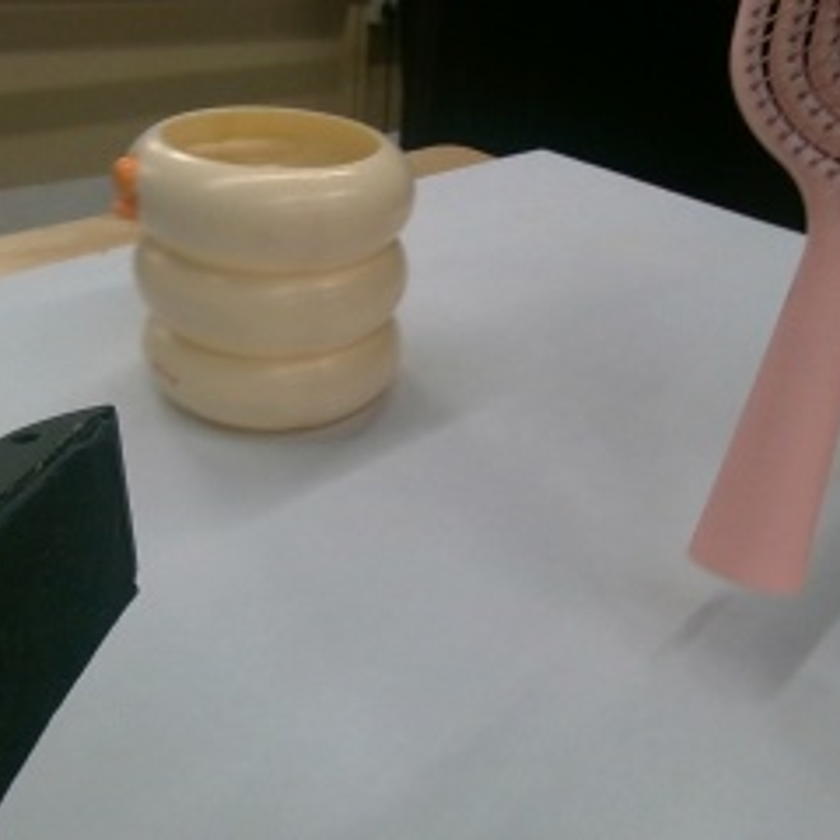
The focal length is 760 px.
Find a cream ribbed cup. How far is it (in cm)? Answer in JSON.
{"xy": [271, 183], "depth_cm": 24.0}
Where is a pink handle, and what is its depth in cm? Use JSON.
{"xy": [761, 516], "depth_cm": 20.5}
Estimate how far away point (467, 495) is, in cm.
27.6
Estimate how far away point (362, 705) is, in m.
0.202
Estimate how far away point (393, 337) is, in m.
0.309
